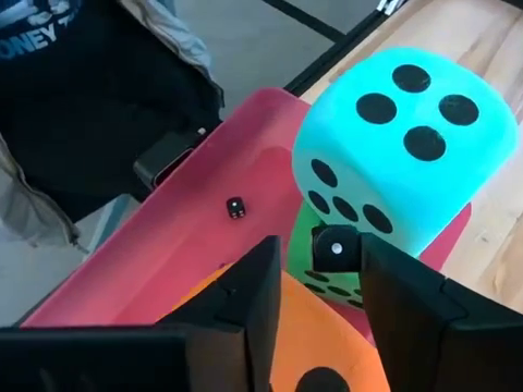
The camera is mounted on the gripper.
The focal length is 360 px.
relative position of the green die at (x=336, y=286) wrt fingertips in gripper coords 1.8 centimetres to the right, then 8.0 centimetres down, then 9.8 centimetres forward
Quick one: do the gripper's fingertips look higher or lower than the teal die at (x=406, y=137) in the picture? lower
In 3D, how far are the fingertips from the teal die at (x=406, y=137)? around 6.8 centimetres
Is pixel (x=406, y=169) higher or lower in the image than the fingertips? higher
